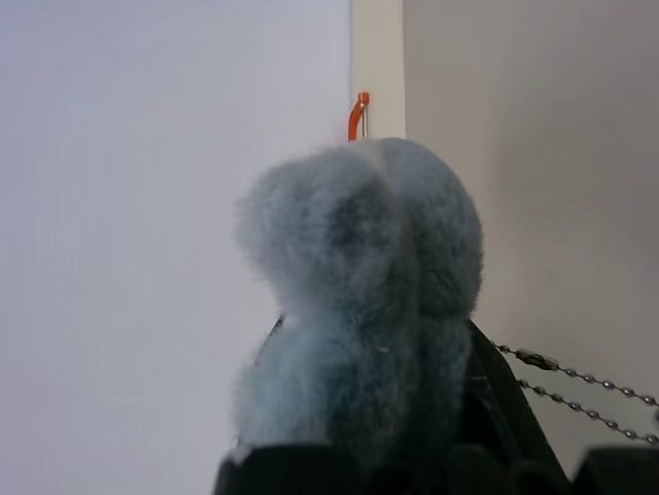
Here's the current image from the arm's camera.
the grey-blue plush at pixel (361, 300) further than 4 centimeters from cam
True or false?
True

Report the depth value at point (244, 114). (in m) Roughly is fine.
0.57 meters

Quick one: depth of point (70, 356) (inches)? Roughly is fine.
20 inches

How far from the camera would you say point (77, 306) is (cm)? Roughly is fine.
51 centimeters

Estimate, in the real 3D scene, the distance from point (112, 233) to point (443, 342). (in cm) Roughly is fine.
55 centimeters

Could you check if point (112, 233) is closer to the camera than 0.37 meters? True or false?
False

